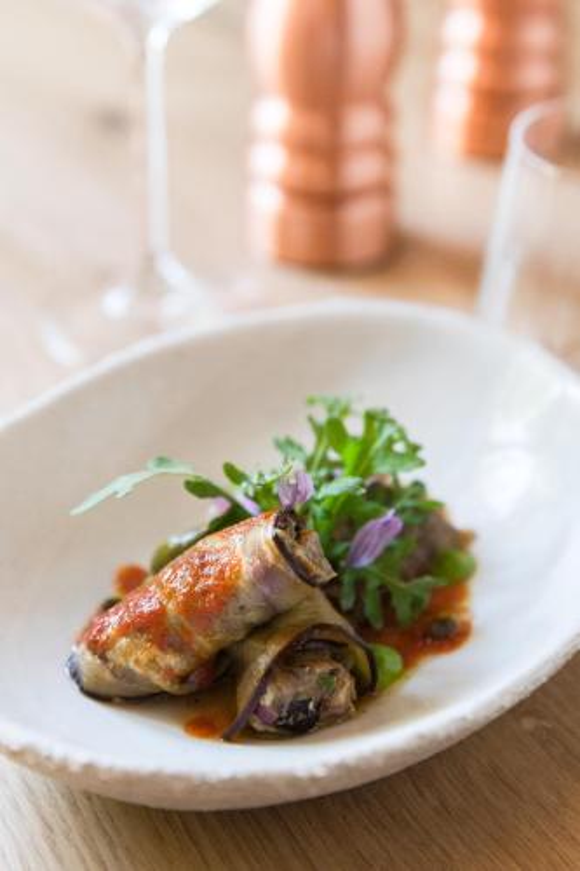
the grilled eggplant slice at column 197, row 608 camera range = 53cm
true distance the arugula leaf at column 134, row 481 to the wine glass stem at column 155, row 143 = 35cm
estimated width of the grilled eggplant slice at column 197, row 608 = 3cm
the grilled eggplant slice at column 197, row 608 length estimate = 8cm
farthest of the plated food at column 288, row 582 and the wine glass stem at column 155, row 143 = The wine glass stem
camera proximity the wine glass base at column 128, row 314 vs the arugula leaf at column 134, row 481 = The arugula leaf
